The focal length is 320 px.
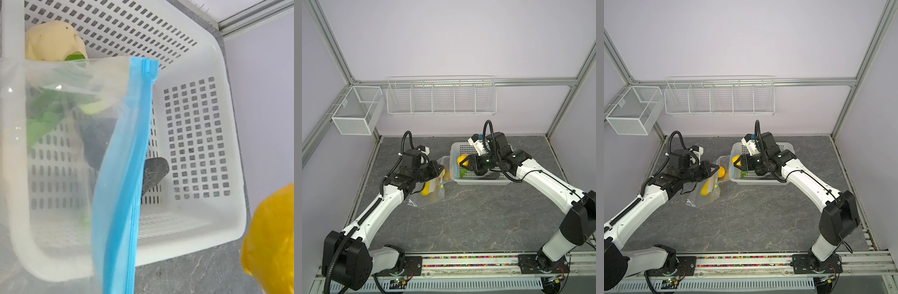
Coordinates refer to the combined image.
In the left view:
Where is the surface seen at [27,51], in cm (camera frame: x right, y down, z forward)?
(-11.1, -8.3, 28.2)

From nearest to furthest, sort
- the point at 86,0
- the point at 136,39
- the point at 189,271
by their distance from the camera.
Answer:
1. the point at 86,0
2. the point at 136,39
3. the point at 189,271

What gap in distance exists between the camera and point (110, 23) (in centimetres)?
39.1

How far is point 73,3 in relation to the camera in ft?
1.125

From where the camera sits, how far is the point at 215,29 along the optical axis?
2.735ft

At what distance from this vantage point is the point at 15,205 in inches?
7.46

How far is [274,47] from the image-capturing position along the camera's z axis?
0.794 meters

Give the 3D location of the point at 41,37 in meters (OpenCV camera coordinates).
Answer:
(-0.098, -0.095, 0.283)

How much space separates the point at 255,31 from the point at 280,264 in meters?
0.782

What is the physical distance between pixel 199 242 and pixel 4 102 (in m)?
0.237

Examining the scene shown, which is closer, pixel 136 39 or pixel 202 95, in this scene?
pixel 136 39

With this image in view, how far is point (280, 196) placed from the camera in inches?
5.64

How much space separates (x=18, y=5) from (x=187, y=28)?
0.907 ft

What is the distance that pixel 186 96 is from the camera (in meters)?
0.500

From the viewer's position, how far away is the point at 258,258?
13.8cm

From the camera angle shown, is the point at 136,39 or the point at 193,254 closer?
the point at 136,39

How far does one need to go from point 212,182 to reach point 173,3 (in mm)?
396
